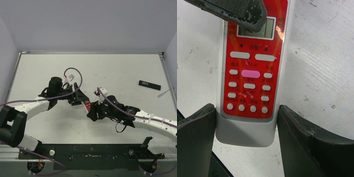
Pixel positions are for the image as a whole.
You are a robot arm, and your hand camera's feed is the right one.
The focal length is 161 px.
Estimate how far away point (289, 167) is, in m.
0.101
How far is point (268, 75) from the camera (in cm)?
12.3
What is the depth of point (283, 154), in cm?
11.6
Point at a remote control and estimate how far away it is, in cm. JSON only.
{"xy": [249, 73], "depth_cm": 12.3}
